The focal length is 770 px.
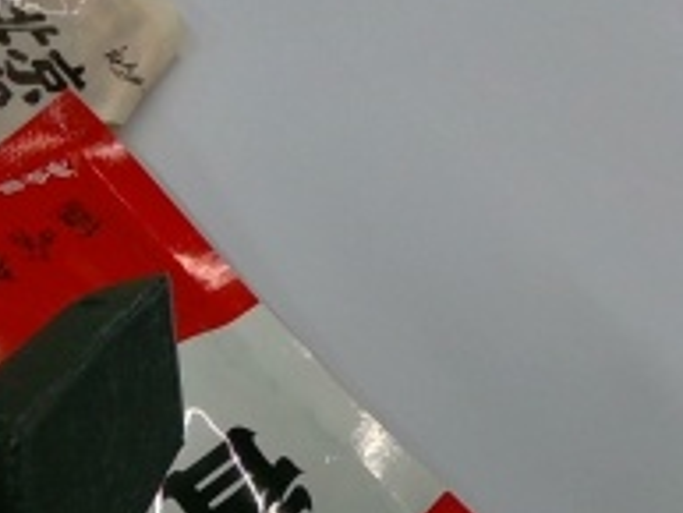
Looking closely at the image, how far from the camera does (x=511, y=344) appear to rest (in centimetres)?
18.9

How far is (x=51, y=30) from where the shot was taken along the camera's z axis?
0.706 feet

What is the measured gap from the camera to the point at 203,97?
8.69 inches

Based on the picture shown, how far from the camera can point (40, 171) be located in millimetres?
172

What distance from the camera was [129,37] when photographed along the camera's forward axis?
0.702ft

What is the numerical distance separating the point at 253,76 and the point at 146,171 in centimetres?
5.0

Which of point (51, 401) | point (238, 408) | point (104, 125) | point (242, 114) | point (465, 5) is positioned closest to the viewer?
point (51, 401)

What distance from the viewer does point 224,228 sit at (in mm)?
193

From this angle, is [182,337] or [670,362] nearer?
[182,337]

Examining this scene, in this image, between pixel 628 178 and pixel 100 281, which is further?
pixel 628 178

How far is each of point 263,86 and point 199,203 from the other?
50mm

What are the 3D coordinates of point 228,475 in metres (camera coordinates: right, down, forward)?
(-0.021, 0.041, 0.145)

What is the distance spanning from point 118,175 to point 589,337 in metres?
0.123

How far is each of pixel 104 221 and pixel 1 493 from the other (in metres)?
0.109

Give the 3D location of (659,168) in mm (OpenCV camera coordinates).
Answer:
(106, -29, 246)

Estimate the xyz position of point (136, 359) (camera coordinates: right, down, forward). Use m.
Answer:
(-0.023, 0.011, 0.088)

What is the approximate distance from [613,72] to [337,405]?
179 millimetres

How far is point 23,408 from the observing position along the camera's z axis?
68mm

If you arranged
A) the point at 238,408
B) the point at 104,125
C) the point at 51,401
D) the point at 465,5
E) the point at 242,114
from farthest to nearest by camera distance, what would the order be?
the point at 465,5 → the point at 242,114 → the point at 104,125 → the point at 238,408 → the point at 51,401

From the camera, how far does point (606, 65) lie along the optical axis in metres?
0.277

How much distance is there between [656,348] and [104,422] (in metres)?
0.160

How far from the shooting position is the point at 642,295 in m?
0.209
